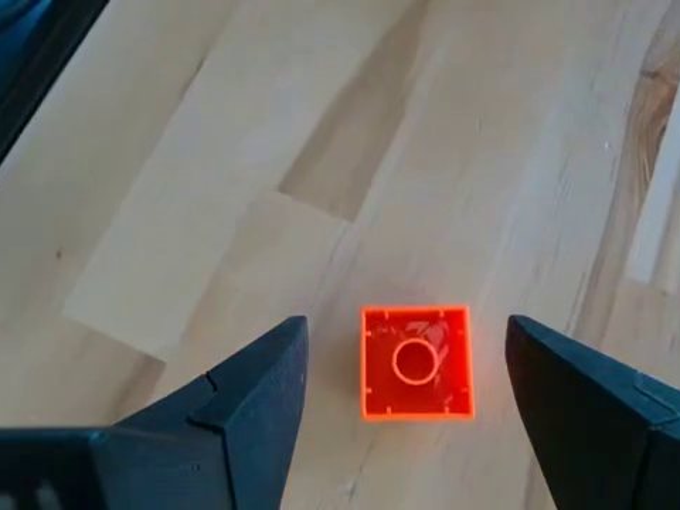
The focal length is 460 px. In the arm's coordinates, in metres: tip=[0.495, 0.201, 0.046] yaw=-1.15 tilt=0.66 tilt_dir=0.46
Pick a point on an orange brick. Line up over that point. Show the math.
Orange brick: at (418, 360)
Spot straight below the gripper: (408, 345)
Error right in the image ~ 0.003 m
Error up in the image ~ -0.005 m
Image right, in the arm's axes = (cos(yaw), sin(yaw)) = (cos(-1.15), sin(-1.15)) = (0.408, -0.913)
Image up, in the arm's axes = (-sin(yaw), cos(yaw)) = (0.913, 0.408)
Move = error right * image right + error up * image up = 0.003 * (0.408, -0.913) + (-0.005) * (0.913, 0.408) = (-0.003, -0.005) m
New position = tip + move = (0.495, 0.201) + (-0.003, -0.005) = (0.492, 0.196) m
Length of the move = sqrt((-0.003)**2 + (-0.005)**2) = 0.006 m
Lined up before moving (within 0.02 m)? 0.006 < 0.02, so yes
